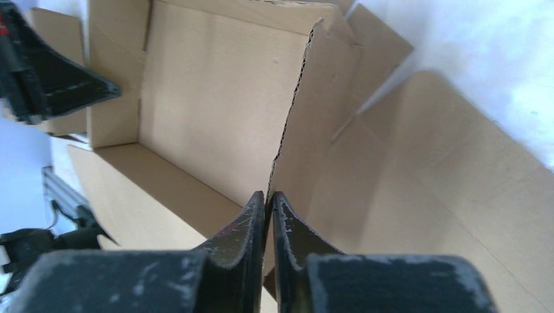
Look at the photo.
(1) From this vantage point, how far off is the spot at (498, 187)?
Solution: 0.170 m, roughly.
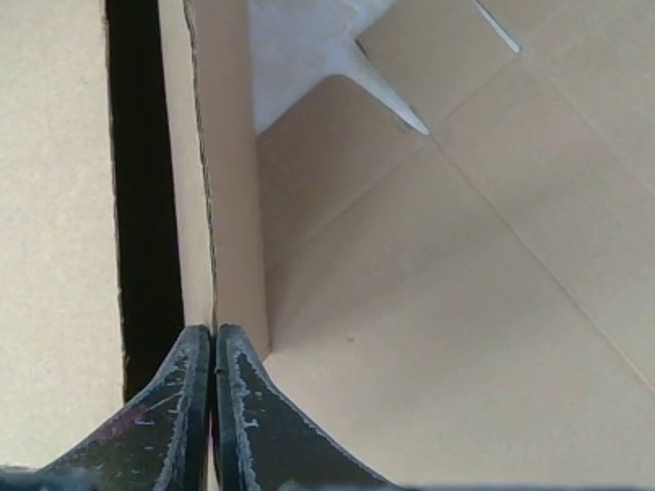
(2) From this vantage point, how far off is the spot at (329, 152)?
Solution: 0.370 m, roughly.
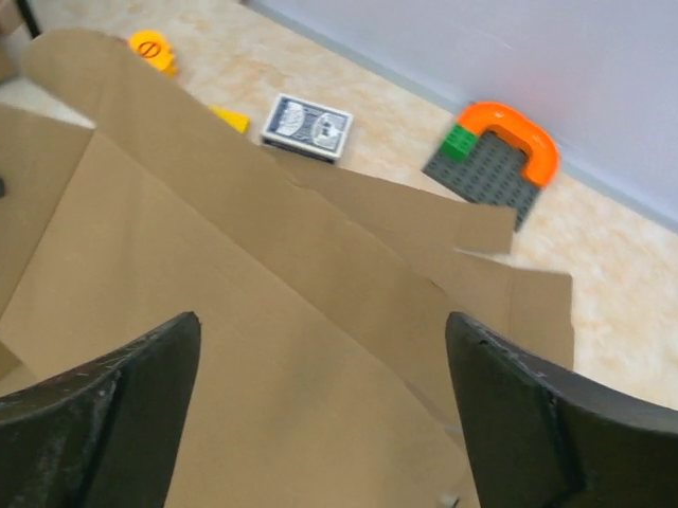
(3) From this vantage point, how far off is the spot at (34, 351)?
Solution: 0.327 m, roughly.
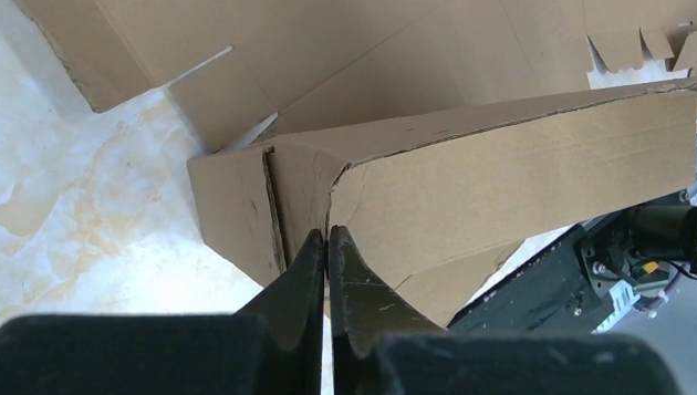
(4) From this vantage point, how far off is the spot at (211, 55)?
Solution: 0.333 m, roughly.
